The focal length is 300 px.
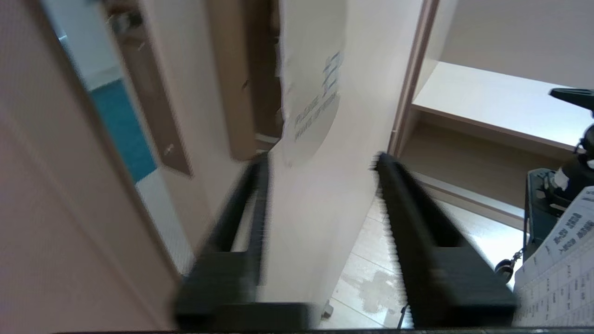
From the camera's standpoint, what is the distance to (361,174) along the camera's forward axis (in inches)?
34.30

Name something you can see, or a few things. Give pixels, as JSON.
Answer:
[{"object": "sign", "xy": [311, 93]}]

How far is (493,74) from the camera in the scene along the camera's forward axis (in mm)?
1359

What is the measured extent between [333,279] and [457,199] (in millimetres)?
692

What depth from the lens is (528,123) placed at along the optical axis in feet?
3.606

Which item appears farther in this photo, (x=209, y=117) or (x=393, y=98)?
(x=393, y=98)

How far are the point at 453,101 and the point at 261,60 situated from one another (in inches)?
47.45

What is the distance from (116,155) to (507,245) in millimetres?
1366

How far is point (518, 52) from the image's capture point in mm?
1291

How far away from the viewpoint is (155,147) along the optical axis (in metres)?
0.198

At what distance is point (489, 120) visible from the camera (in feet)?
3.636

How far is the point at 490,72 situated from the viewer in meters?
1.373

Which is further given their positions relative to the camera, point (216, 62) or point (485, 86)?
point (485, 86)

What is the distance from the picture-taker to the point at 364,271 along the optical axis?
1086 millimetres

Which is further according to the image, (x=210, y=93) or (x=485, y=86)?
(x=485, y=86)

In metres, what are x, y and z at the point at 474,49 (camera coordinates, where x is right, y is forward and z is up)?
(0.792, 1.366, 0.562)

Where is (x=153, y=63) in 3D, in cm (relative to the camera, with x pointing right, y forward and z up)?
(-7.4, 15.0, 5.5)

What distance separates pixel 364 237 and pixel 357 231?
0.086 metres
